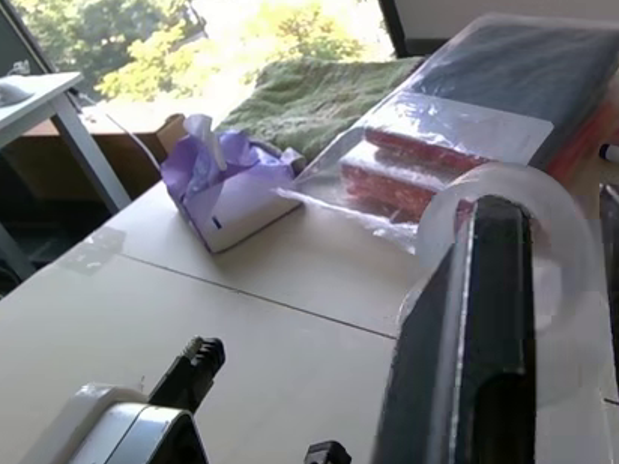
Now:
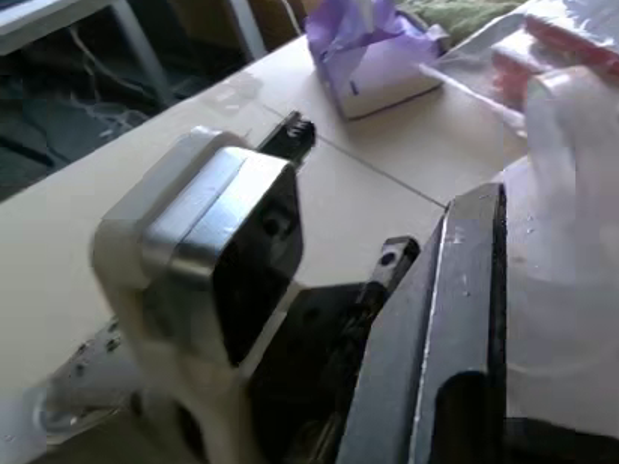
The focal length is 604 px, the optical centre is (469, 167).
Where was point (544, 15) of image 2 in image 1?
[381, 125]
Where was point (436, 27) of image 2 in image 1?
[289, 151]
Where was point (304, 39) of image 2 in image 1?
[162, 184]
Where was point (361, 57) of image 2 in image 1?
[219, 193]
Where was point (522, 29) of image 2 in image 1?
[363, 140]
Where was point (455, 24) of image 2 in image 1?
[307, 145]
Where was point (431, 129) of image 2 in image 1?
[298, 246]
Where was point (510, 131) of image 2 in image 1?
[366, 233]
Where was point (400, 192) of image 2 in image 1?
[276, 312]
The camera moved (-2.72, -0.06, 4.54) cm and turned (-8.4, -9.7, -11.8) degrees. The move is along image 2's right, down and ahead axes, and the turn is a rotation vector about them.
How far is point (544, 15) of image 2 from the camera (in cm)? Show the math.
Match in image 1: (381, 125)
Lens distortion: small
Without the rotation = (381, 125) rotated by (8.4, 9.7, 11.8) degrees = (502, 29)
Parallax in x = 502 − 544 = -42 px
Pixels from centre = 502 − 469 = 33 px
Depth = (focal length × move right − pixels from centre × move ahead) / parallax = (604 × (-2.72) − 33 × 4.54) / (-42) = (-1642.88 − 149.82) / (-42) = -1792.7 / (-42) = 42.7 cm
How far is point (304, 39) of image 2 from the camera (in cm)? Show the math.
Match in image 1: (162, 184)
Lens distortion: small
Without the rotation = (162, 184) rotated by (8.4, 9.7, 11.8) degrees = (290, 47)
Parallax in x = 290 − 304 = -14 px
Pixels from centre = 290 − 469 = -179 px
Depth = (focal length × move right − pixels from centre × move ahead) / parallax = (604 × (-2.72) − (-179) × 4.54) / (-14) = (-1642.88 − (-812.66)) / (-14) = -830.22 / (-14) = 59.3 cm
